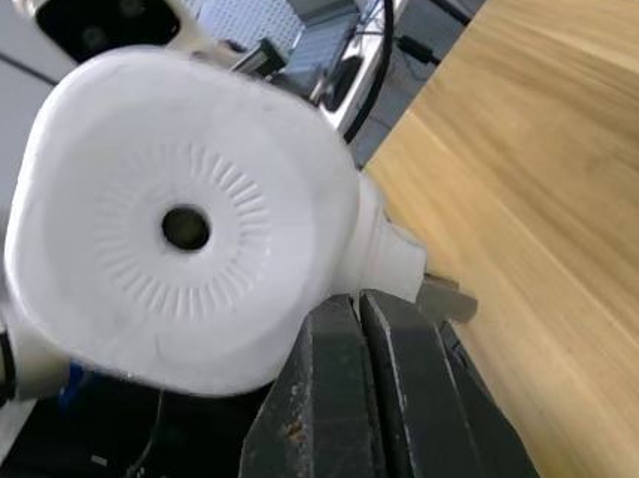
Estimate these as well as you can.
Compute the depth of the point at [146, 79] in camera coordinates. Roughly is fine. 9 cm
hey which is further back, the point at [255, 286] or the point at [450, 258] The point at [450, 258]
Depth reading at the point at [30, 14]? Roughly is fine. 19 cm
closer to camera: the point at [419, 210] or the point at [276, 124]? The point at [276, 124]
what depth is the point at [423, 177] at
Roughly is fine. 62 cm
